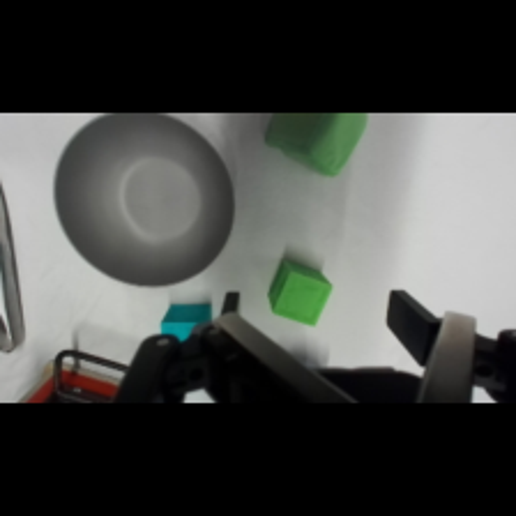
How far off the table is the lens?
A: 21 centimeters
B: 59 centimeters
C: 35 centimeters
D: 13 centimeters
C: 35 centimeters

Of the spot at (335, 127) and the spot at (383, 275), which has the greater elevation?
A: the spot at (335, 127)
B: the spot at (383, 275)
A: the spot at (335, 127)

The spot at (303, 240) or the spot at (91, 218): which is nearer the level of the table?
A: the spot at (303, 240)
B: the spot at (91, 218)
A: the spot at (303, 240)

